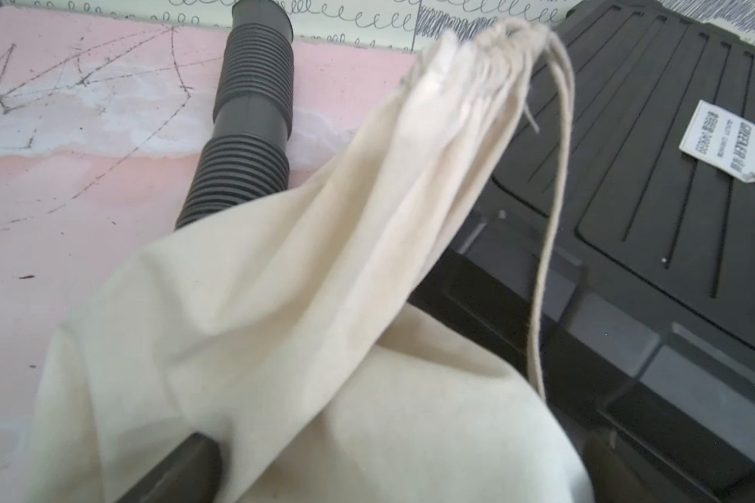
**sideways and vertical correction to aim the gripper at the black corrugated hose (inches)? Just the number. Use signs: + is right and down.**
[-3.2, -1.7]

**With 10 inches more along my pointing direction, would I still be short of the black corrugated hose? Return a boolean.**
false

